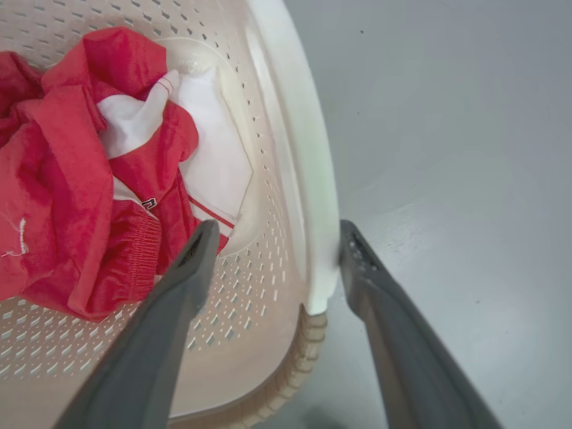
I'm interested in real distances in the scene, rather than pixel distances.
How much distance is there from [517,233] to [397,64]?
8.39 inches

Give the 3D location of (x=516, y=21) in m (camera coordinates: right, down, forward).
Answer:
(0.216, -0.181, 0.273)

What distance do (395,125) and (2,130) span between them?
0.316 metres

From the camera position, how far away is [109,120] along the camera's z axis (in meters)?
0.196

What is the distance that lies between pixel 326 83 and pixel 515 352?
12.56 inches

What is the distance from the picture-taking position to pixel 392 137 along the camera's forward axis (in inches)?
11.40

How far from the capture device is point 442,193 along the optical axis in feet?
0.996

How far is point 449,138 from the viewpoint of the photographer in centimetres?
29.6

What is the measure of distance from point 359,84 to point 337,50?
37 millimetres

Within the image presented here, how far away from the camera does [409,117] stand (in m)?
0.289

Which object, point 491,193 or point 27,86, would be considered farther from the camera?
point 491,193

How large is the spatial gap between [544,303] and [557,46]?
0.250 m

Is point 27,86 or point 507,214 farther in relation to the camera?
point 507,214

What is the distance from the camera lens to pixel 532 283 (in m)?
0.302

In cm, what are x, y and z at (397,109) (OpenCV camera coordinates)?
(10.6, -10.1, 28.6)

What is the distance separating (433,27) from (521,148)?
0.492 ft

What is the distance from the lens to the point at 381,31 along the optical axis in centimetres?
26.9

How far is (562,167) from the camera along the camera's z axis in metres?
0.306

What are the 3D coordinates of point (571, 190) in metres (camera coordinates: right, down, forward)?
(0.292, -0.024, 0.305)

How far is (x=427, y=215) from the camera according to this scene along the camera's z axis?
0.305m
